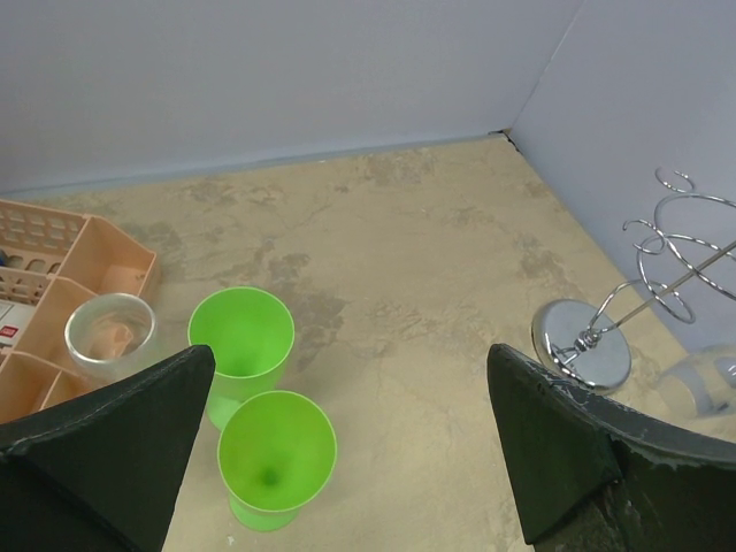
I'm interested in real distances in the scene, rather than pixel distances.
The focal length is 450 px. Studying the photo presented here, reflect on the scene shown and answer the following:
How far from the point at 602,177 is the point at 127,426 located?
2.890 feet

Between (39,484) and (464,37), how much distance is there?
793 millimetres

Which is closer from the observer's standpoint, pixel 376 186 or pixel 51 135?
pixel 51 135

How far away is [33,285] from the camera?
0.445 meters

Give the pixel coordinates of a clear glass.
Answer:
[108, 332]

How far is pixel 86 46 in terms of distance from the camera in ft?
1.623

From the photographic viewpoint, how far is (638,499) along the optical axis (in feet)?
0.218

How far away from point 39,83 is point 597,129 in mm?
835

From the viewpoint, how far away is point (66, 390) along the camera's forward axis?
41.4cm

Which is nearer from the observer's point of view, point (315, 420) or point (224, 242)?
point (315, 420)

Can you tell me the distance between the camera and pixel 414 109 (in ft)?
2.600

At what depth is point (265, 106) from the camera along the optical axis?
2.147ft

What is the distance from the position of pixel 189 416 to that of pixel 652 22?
849mm

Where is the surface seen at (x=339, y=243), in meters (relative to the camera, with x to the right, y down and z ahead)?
(-0.049, -0.053, 0.652)

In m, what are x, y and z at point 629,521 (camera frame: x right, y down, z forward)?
(0.040, 0.037, 0.068)

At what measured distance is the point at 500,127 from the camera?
3.090 ft

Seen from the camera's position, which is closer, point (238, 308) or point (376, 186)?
point (238, 308)

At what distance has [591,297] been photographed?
71.1cm
